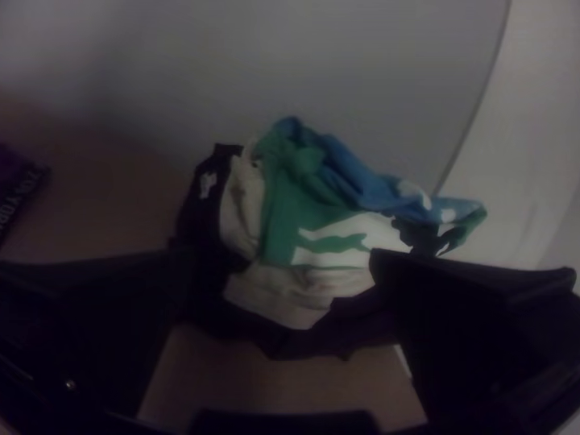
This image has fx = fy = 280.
depth of the point at (x=501, y=192)
[inches]
The photo places the point at (x=501, y=192) at a depth of 31.1 inches.
Check whether the point at (x=277, y=286) lies at a greater depth than the point at (x=329, y=90).
Nope.
how far away is the point at (x=83, y=14) from the camera in this shot
[inches]
From the lens, the point at (x=83, y=14) is about 16.7 inches away.
Please compute the straight-line distance between the point at (x=261, y=113) and the point at (x=501, y=192). [inches]
The Euclidean distance from the point at (x=261, y=113) to the point at (x=501, y=192) measures 34.4 inches.
